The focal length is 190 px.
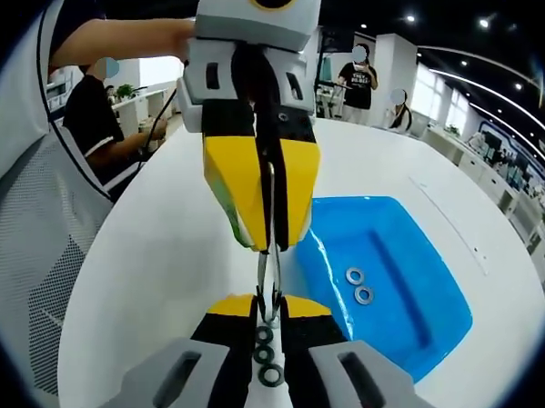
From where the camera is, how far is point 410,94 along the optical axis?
8.991 feet

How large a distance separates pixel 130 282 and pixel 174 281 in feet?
0.160

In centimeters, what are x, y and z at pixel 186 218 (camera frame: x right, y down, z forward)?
(-10.2, 1.7, 21.3)

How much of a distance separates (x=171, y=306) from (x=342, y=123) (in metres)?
0.801

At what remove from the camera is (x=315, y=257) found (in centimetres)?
13.9

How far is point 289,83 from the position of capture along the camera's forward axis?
0.098m

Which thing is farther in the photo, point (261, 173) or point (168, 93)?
point (168, 93)

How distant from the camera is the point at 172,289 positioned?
14.1 cm

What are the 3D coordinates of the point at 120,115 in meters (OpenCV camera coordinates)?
(-2.456, -1.460, 2.143)

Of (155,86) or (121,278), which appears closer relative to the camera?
(121,278)

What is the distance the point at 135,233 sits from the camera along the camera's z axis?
0.601ft

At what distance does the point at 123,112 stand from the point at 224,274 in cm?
343.9

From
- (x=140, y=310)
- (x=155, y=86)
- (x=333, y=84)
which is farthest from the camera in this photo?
(x=155, y=86)

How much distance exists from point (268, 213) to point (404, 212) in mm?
170

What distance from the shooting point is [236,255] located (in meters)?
0.179

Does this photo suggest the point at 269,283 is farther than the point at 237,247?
No

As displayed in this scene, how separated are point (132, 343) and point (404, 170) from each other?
57.4 cm

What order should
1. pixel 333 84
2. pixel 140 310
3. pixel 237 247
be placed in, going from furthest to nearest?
pixel 333 84
pixel 237 247
pixel 140 310

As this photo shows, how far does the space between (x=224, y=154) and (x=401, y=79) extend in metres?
4.352

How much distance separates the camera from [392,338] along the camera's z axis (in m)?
0.111

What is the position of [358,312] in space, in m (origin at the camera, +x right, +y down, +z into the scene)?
(0.074, 0.093, 0.135)

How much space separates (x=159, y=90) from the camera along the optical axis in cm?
289.3

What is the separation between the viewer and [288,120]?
89 millimetres
